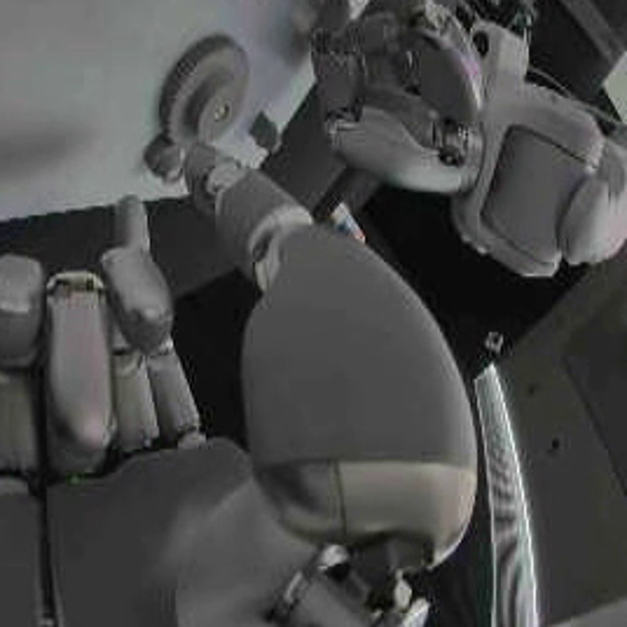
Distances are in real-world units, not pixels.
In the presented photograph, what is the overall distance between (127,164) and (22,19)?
104 millimetres

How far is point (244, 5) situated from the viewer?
0.462 ft

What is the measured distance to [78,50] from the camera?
83 millimetres

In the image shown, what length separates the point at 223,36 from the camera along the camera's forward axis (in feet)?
0.470

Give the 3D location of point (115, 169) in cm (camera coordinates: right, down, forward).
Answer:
(-11.3, -6.8, 15.1)

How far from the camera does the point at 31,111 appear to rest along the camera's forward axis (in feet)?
0.268

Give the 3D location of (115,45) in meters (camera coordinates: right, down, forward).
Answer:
(-0.080, -0.094, 0.097)

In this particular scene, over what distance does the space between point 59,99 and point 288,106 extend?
0.215m

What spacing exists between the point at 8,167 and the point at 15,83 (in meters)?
0.037

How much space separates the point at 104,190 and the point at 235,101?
0.094 metres

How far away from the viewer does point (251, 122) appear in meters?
0.247

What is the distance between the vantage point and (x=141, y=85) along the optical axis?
124mm

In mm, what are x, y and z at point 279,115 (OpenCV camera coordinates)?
(-25, -145, 268)

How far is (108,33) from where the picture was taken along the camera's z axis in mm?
89

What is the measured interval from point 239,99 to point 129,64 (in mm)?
75

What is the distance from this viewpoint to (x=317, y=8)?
0.192 m

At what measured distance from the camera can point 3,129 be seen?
0.246 feet
